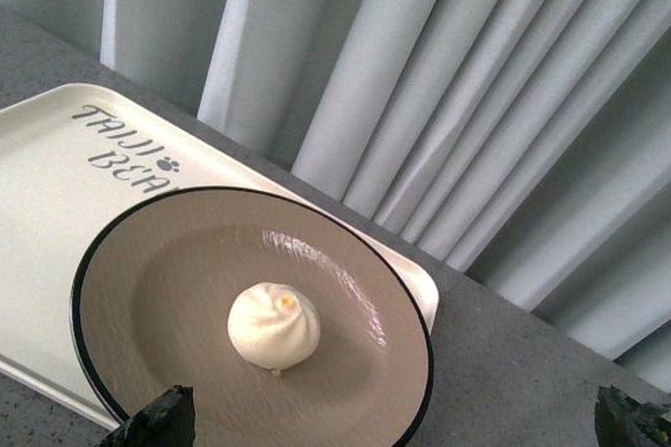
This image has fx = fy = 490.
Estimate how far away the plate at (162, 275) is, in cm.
29.0
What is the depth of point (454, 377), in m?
0.42
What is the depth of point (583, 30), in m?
0.34
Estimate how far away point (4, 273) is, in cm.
31.0
